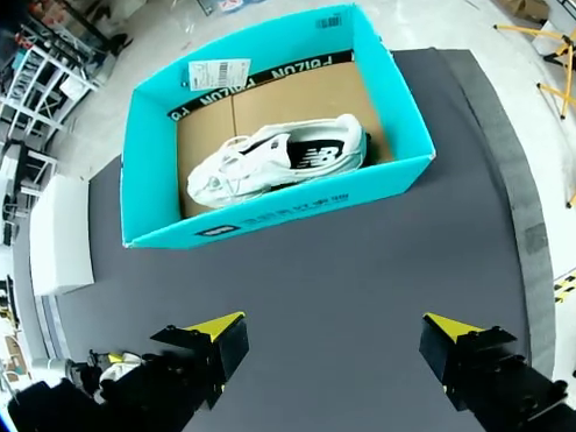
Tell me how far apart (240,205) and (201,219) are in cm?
5.2

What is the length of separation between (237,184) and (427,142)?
0.24 meters

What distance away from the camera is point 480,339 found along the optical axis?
0.183 feet

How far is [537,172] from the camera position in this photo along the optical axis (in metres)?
0.86

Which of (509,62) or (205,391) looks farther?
(509,62)

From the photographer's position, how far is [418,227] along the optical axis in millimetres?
336

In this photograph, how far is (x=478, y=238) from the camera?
0.30 meters

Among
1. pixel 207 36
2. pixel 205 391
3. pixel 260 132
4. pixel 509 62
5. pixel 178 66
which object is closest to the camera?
pixel 205 391

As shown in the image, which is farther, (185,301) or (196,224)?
(185,301)

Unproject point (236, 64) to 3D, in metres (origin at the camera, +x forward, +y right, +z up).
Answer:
(0.366, -0.102, 0.263)

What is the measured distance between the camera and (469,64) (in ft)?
1.12

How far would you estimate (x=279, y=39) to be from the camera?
324 millimetres

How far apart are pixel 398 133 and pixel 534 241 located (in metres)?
0.33

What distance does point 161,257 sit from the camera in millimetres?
453

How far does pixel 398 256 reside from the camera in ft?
1.11

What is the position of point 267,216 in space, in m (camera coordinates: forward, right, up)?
(0.310, -0.027, 0.000)

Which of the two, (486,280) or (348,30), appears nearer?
(486,280)

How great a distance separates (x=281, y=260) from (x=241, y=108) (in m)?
0.30

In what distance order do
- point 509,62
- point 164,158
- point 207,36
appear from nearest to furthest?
point 164,158, point 509,62, point 207,36

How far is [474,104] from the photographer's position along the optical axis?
1.091 feet

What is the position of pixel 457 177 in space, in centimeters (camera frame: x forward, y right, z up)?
(32.8, 27.4, 6.8)

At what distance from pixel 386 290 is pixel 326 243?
119 mm

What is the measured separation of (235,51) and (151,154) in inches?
8.84
